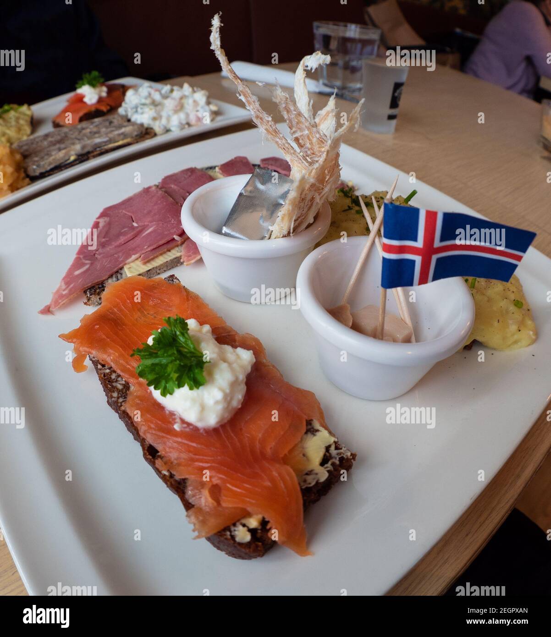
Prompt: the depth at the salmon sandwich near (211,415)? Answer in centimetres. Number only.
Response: 18.8

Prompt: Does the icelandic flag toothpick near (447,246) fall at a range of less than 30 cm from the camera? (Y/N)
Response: Y

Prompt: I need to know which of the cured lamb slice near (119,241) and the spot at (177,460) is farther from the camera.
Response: cured lamb slice near (119,241)

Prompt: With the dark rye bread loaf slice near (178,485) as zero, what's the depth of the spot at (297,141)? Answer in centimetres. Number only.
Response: 3.9

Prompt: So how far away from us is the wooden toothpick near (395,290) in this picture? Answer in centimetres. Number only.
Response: 23.0

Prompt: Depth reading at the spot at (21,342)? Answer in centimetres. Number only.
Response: 24.3

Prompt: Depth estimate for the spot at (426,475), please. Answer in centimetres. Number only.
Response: 20.1

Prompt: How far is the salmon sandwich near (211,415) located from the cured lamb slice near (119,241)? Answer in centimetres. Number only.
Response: 12.3

